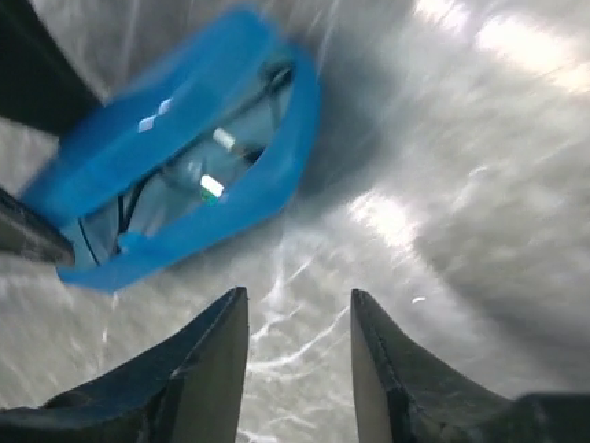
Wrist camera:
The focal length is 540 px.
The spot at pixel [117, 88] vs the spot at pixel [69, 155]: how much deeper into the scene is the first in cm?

7.2

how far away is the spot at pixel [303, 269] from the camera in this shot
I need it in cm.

20.6

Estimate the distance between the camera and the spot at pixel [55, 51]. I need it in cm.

21.6

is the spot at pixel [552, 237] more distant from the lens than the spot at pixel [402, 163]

no

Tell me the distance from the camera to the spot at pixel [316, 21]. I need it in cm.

18.7

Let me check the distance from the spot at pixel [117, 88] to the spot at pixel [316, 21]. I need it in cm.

12.0

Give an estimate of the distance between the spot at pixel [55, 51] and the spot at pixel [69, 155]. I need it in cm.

5.2

